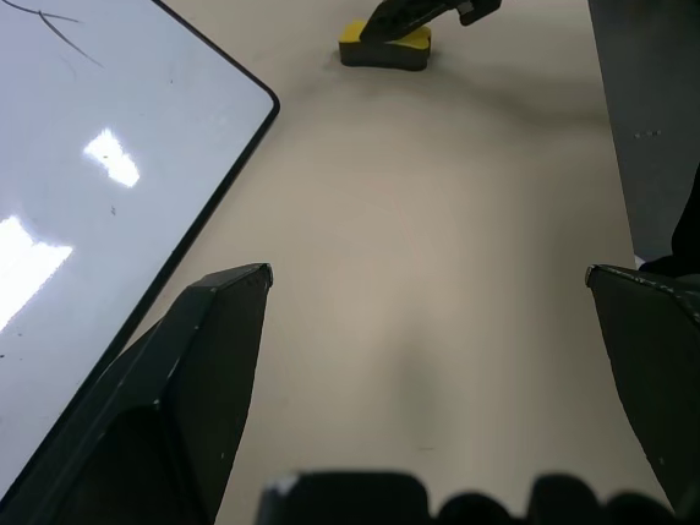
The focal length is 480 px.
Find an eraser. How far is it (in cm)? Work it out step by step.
Location: (386, 49)
Edges: (339, 43), (429, 48)
Apparent span = sqrt((429 - 339)**2 + (48 - 43)**2) = 90 px
True span ~ 6.7 cm
Depth = focal length * true span / apparent span = 480 * 6.7 / 90 = 35.7 cm
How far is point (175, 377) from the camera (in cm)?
6.1
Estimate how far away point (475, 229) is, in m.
0.244
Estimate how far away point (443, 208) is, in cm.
25.4
